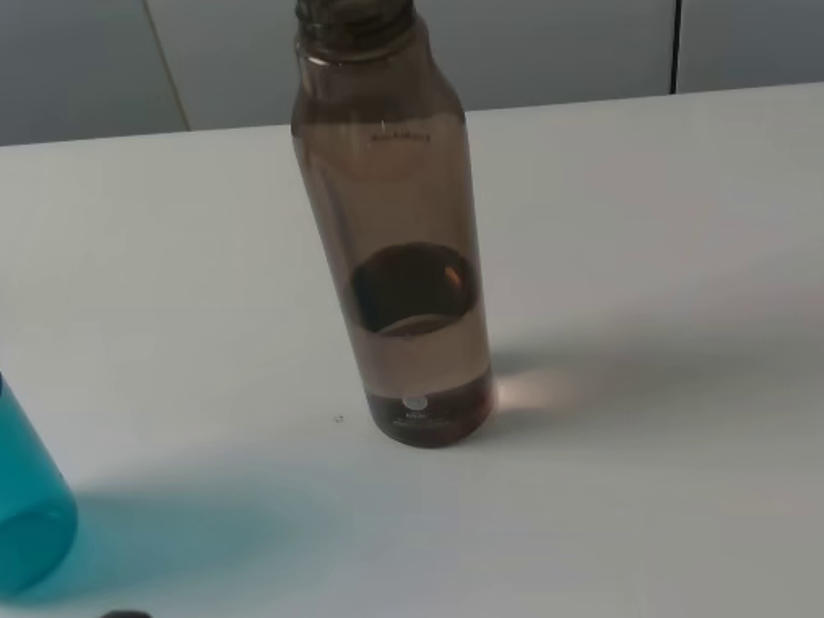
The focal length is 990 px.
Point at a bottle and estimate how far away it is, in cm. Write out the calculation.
Pixel: (398, 239)
Opposite edges: (319, 227), (474, 208)
Span in the image = sqrt((474 - 319)^2 + (227 - 208)^2) = 156 px
True span ≈ 5.2 cm
Depth = focal length * true span / span in the image = 990 * 5.2 / 156 = 33.0 cm
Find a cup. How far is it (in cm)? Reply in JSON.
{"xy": [20, 491], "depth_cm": 34.9}
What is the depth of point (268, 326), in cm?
46.7
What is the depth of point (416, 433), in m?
0.400
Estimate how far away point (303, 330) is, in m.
0.464
